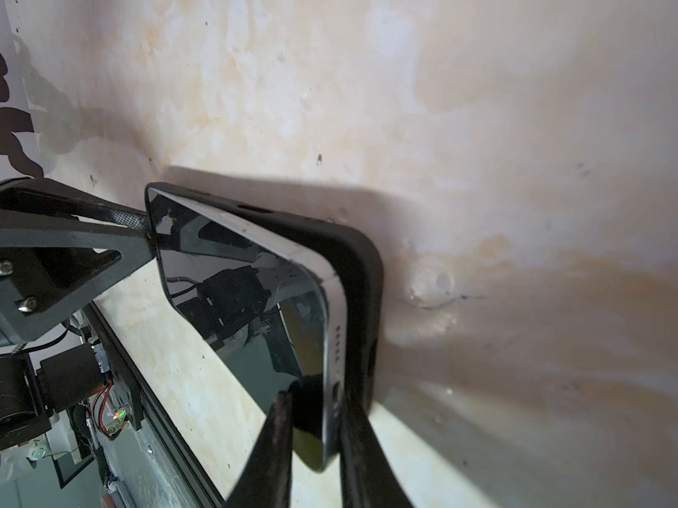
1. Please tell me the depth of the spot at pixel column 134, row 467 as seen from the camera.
about 0.433 m
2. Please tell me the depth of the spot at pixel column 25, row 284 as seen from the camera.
about 0.132 m
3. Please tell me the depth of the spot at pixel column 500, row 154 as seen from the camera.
about 0.064 m
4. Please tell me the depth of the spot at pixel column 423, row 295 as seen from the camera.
about 0.082 m
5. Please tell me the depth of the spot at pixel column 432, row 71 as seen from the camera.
about 0.067 m
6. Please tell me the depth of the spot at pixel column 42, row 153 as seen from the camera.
about 0.391 m
